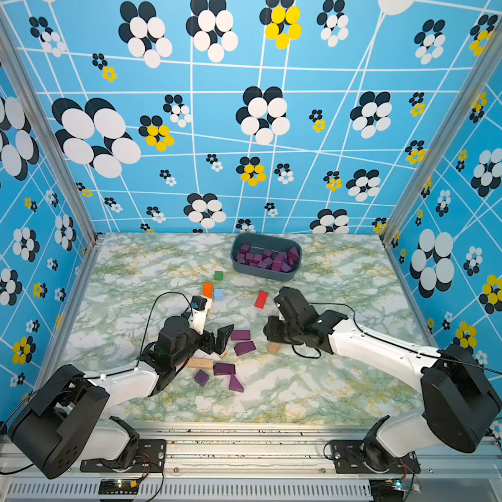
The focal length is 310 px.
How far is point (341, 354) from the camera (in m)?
0.600
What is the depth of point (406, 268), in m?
1.142
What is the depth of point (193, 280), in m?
1.101
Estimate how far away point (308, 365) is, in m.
0.901
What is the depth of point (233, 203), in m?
1.160
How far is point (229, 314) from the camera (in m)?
1.010
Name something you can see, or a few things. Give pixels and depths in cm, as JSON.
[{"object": "purple cube", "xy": [201, 378], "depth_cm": 86.3}, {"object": "teal storage bin", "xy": [265, 257], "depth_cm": 112.9}, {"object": "purple triangle block", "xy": [235, 385], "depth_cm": 84.5}, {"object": "natural wood brick", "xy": [199, 363], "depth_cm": 89.2}]
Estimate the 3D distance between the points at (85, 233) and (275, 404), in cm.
93.6
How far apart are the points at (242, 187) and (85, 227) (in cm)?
63.8
